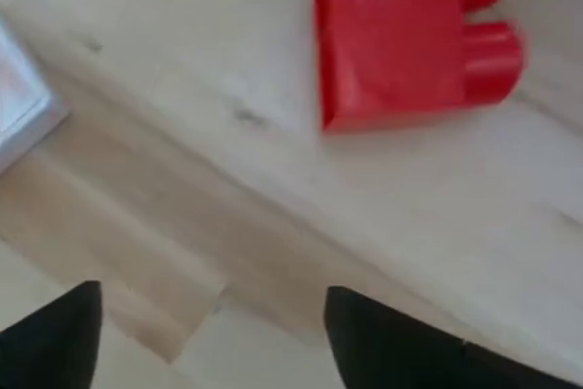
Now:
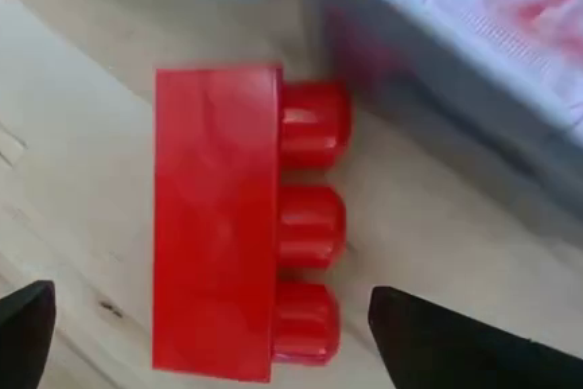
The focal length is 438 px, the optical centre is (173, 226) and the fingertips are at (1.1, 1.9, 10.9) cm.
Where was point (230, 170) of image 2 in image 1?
out of view
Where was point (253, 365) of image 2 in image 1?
[450, 79]
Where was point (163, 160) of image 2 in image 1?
out of view
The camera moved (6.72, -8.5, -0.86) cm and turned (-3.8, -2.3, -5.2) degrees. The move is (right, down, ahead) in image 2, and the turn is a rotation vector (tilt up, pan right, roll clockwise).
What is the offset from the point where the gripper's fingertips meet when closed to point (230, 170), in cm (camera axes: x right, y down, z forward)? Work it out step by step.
Match in image 1: out of view, so can't triangulate
Estimated depth ≈ 12.9 cm
Right of the camera = (x − centre x) × depth / focal length = (230 − 173) × 12.9 / 438 = 1.7 cm
Down from the camera = (y − centre y) × depth / focal length = (170 − 226) × 12.9 / 438 = -1.6 cm
Offset = (right, down, depth) − fingertips = (1.7, -1.6, 12.9) − (1.1, 1.9, 10.9) = (0.6, -3.5, 2.0) cm
Between the fingers? no
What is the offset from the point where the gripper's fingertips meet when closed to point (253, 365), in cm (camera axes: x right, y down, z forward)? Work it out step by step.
Match in image 1: (450, 79)
Lens distortion: small
Corrected for the turn = (450, 79) rotated by (3.8, 2.3, 5.2) degrees = (497, 69)
Parallax in y = 69 − 365 = -296 px
Pixels from centre = 69 − 226 = -157 px
Depth = (focal length × move down − pixels from centre × move ahead) / parallax = (438 × (-8.5) − (-157) × (-0.86)) / (-296) = (-3723 − 135.02) / (-296) = -3858.02 / (-296) = 13.0 cm
Right of the camera = (x − centre x) × depth / focal length = (253 − 173) × 13.0 / 438 = 2.4 cm
Down from the camera = (y − centre y) × depth / focal length = (365 − 226) × 13.0 / 438 = 4.1 cm
Offset = (right, down, depth) − fingertips = (2.4, 4.1, 13.0) − (1.1, 1.9, 10.9) = (1.3, 2.2, 2.1) cm
Between the fingers? no
